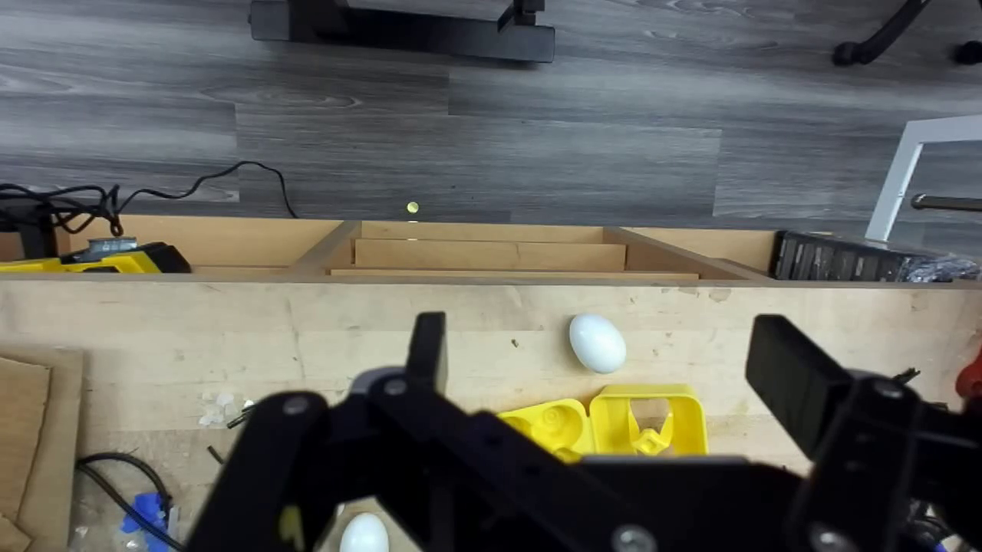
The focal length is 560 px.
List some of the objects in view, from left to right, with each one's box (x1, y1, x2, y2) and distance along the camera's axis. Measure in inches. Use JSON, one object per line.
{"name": "black cable", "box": [0, 160, 298, 237], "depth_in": 29.6}
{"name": "yellow black power tool", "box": [0, 238, 191, 274], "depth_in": 28.4}
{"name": "brown cardboard piece", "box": [0, 343, 84, 552], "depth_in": 19.5}
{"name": "blue tape", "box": [120, 492, 168, 552], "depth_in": 20.2}
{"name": "yellow plastic egg holder", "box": [499, 384, 708, 462], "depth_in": 21.8}
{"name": "white egg", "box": [569, 314, 626, 374], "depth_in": 20.4}
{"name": "white metal frame", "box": [865, 115, 982, 241], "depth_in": 64.9}
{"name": "clear plastic bag", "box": [904, 255, 982, 283], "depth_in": 42.4}

